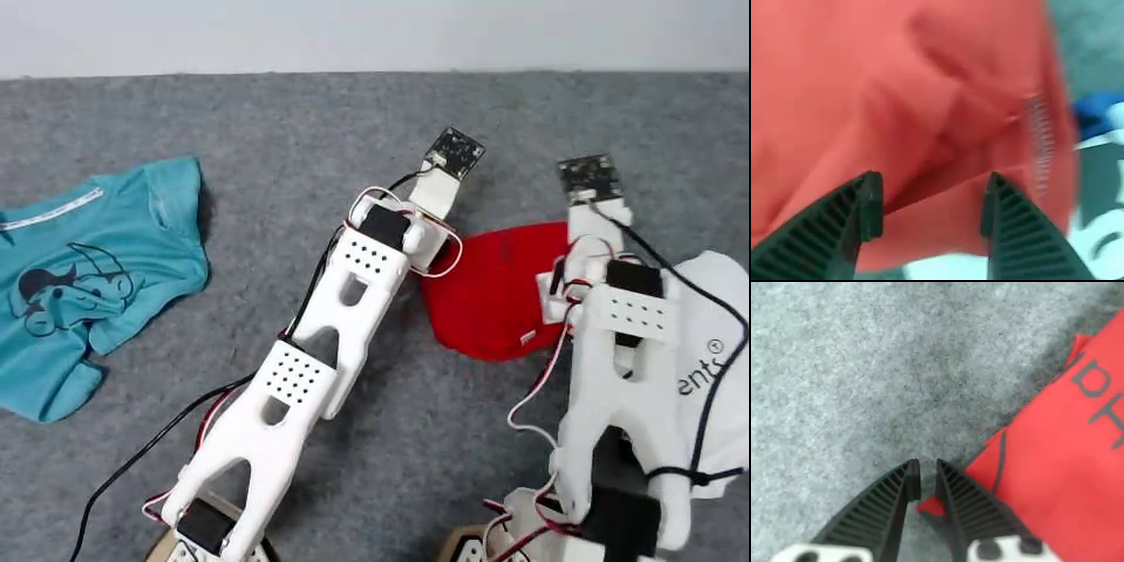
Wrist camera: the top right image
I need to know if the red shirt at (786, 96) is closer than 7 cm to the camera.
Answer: Nope.
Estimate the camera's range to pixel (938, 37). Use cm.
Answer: 16.3
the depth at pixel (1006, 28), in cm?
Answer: 16.8
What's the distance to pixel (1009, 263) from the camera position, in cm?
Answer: 9.5
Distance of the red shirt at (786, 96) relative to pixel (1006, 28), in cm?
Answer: 8.9
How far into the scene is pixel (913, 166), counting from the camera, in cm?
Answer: 15.8
